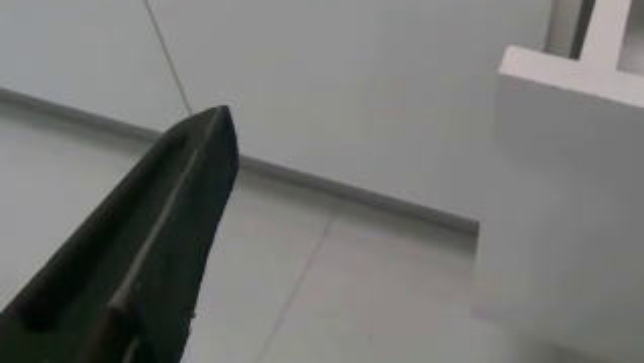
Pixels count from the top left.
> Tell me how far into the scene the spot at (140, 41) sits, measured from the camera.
683 mm
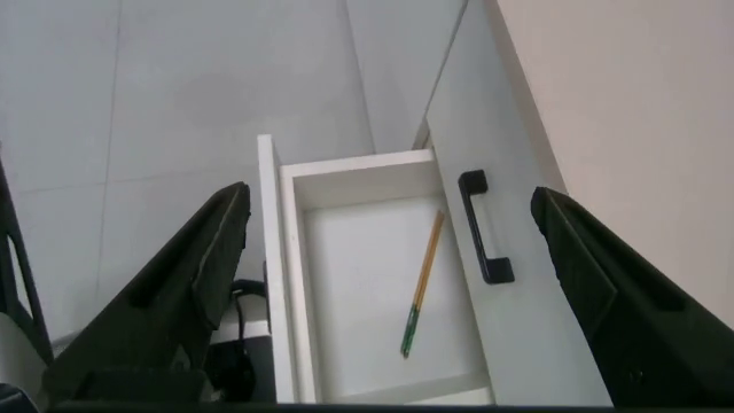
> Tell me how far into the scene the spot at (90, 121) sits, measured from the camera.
1122 mm
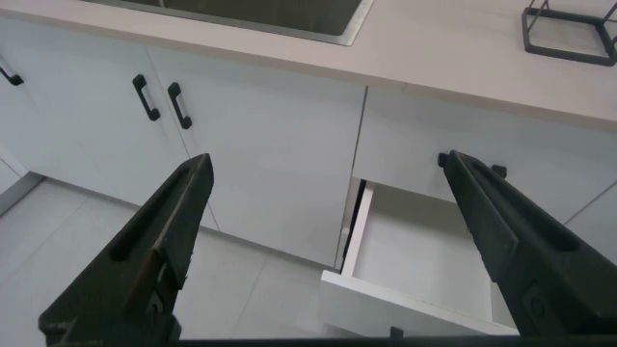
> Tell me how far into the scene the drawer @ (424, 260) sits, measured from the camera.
692 mm
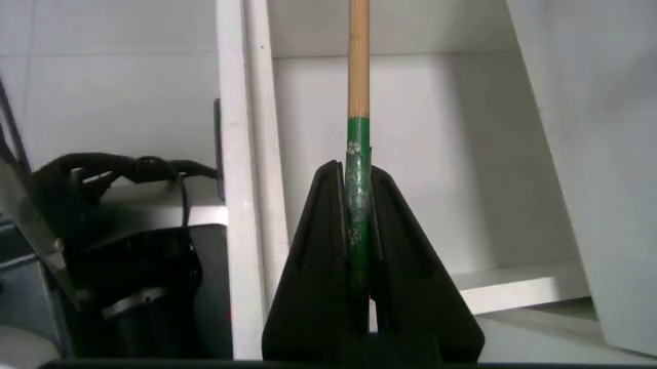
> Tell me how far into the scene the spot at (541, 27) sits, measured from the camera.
212 mm
